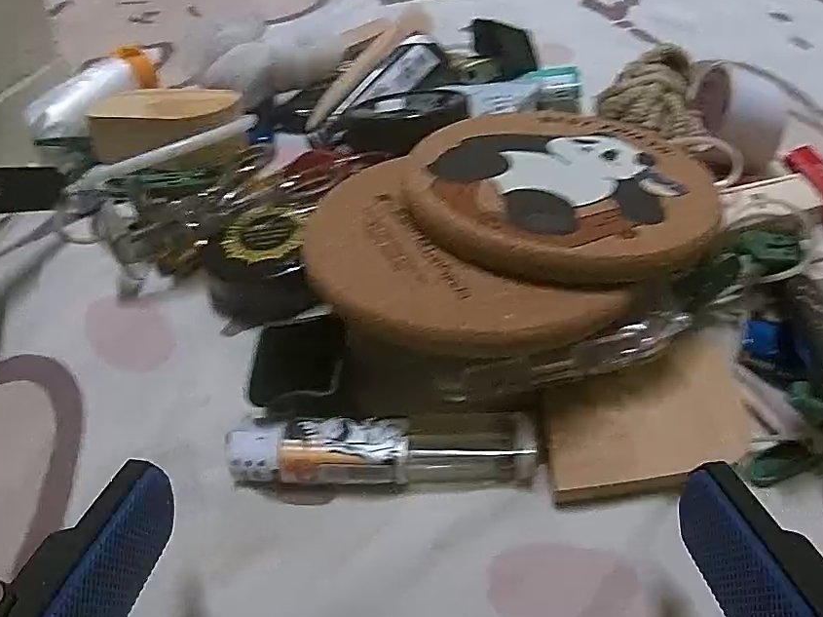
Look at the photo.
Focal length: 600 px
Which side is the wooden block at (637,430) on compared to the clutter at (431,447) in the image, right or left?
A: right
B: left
A
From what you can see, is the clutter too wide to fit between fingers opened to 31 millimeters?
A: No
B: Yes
A
